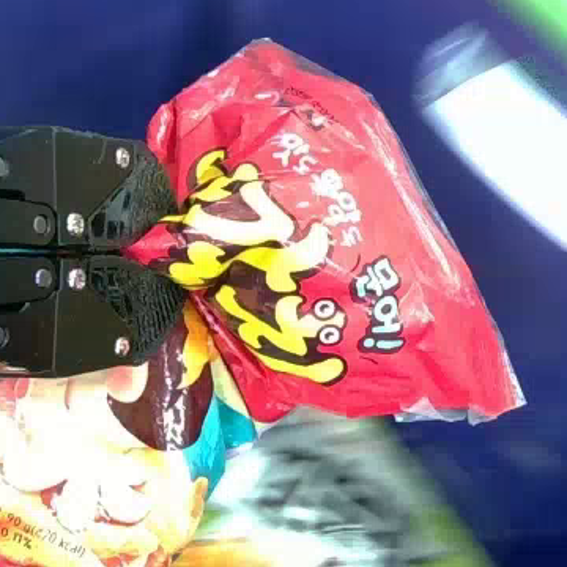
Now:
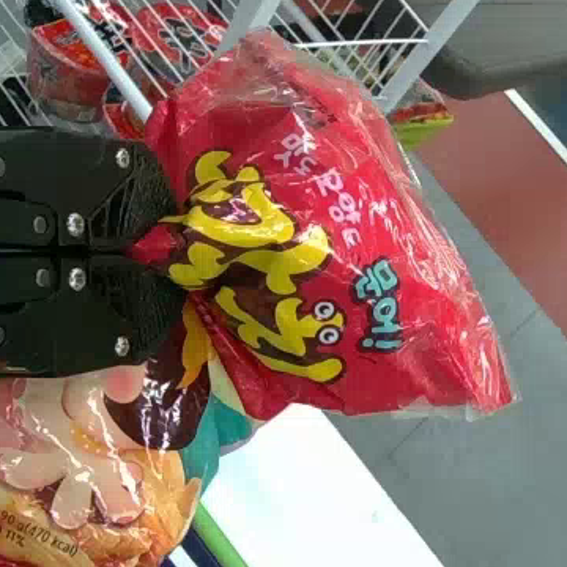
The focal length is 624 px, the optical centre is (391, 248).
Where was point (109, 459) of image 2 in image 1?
moved
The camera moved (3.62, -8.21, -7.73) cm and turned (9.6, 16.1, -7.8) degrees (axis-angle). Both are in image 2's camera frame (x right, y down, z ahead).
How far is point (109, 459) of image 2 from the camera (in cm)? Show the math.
Match in image 1: it moved, so can't triangulate
Depth by eye ≈ 14.8 cm
